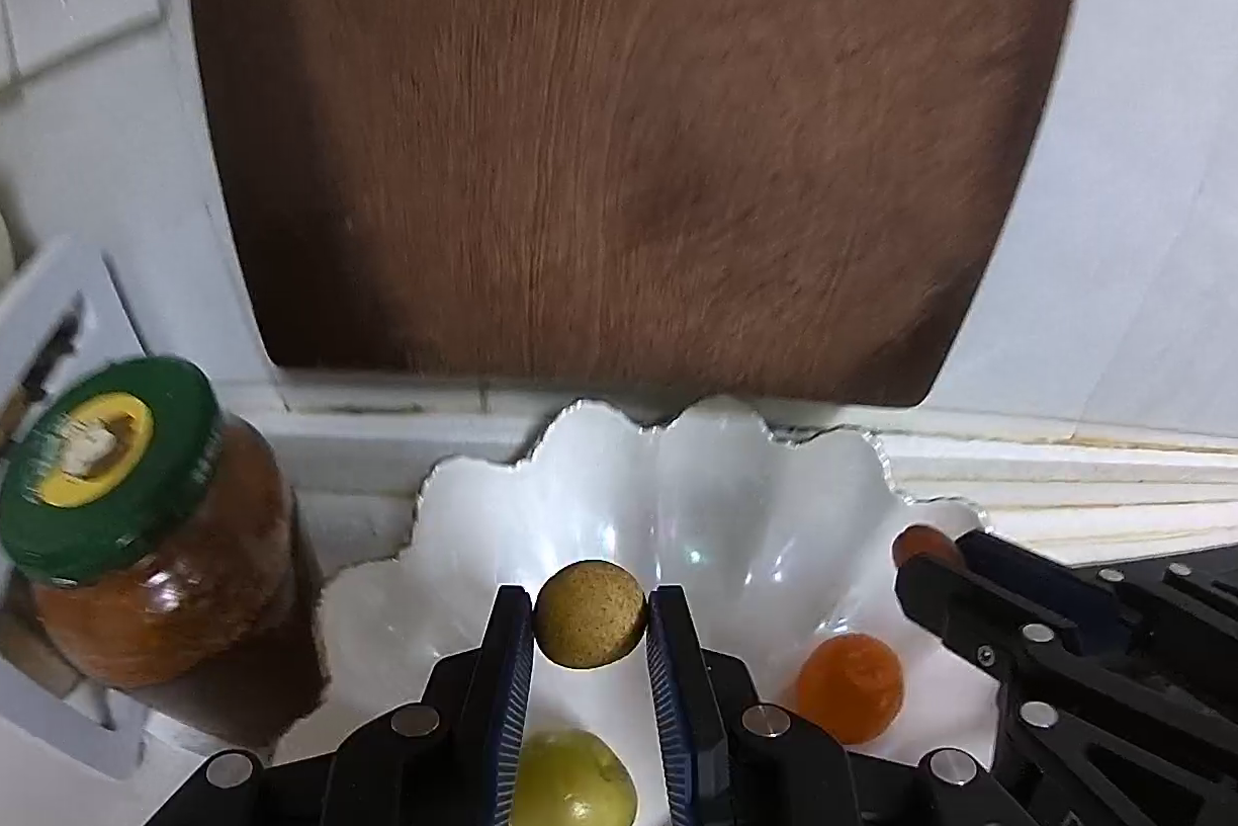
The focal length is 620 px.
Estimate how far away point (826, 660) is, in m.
0.215
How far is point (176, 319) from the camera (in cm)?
24.1
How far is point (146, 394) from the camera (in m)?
0.148
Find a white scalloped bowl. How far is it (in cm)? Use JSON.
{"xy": [678, 487], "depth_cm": 26.7}
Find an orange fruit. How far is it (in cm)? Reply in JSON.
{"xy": [850, 684], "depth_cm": 20.5}
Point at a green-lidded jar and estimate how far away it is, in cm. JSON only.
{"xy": [141, 525], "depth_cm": 12.4}
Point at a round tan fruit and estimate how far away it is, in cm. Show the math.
Location: (590, 613)
Edge pixels: (590, 560), (590, 669)
Span in the image = 669 − 560 = 109 px
Actual span ≈ 2.1 cm
Distance from the camera = focal length × actual span ÷ span in the image = 620 × 2.1 ÷ 109 = 11.9 cm
